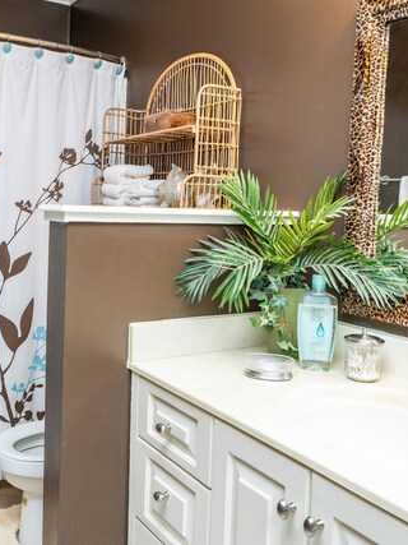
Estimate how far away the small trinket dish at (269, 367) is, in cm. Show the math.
Opposite edges: (246, 363), (293, 369)
Real size ≈ 12.1 cm
Size in pixels = √((293 − 246)² + (369 − 363)²) = 47 px
Focal length ≈ 590 px
Distance = focal length × real size / size in pixels = 590 × 12.1 / 47 = 151.9 cm
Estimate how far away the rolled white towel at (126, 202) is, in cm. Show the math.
Opposite edges: (101, 201), (157, 202)
Real size ≈ 20.9 cm
Size in pixels = √((157 − 101)² + (202 − 201)²) = 56 px
Distance = focal length × real size / size in pixels = 590 × 20.9 / 56 = 220.2 cm
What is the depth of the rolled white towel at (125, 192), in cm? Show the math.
Opposite edges: (101, 191), (155, 191)
Real size ≈ 20.5 cm
Size in pixels = 155 − 101 = 54 px
Distance = focal length × real size / size in pixels = 590 × 20.5 / 54 = 224.0 cm
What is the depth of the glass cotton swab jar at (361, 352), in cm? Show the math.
Opposite edges: (365, 329), (364, 382)
Real size ≈ 13.3 cm
Size in pixels = √((365 − 364)² + (382 − 329)²) = 53 px
Distance = focal length × real size / size in pixels = 590 × 13.3 / 53 = 148.1 cm
